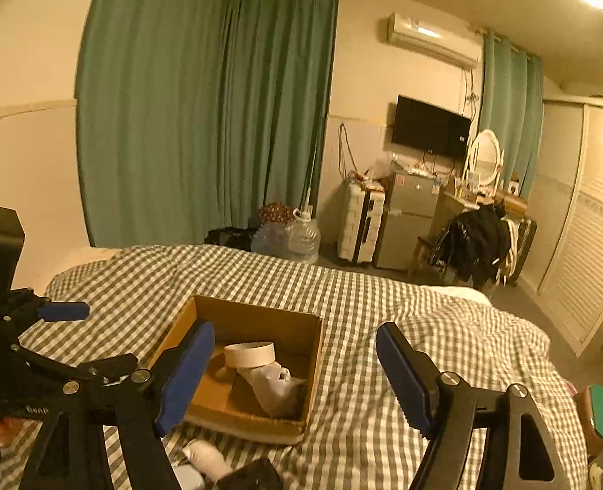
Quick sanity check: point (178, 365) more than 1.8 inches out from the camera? Yes.
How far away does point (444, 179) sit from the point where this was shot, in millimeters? About 2111 millimeters.
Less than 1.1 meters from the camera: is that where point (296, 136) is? No.
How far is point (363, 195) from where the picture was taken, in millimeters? About 1861 millimeters.
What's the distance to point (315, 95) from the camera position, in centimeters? About 204.0 centimeters.
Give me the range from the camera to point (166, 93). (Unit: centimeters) About 117.6 centimeters.
